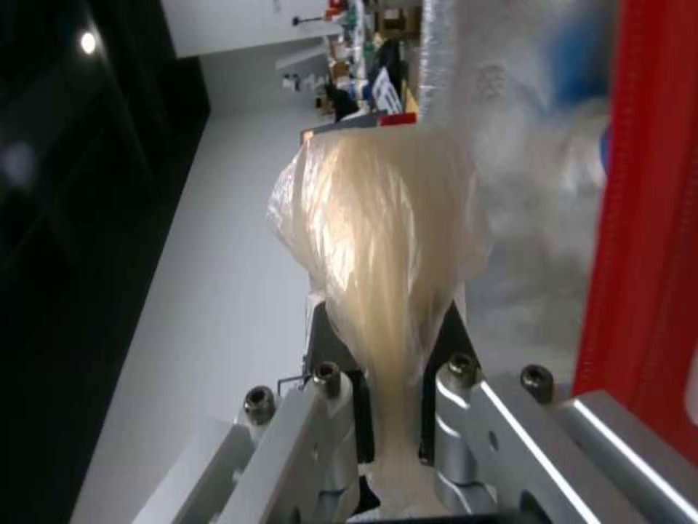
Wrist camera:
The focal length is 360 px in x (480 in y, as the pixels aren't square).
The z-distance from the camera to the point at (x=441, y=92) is 28.0 cm.
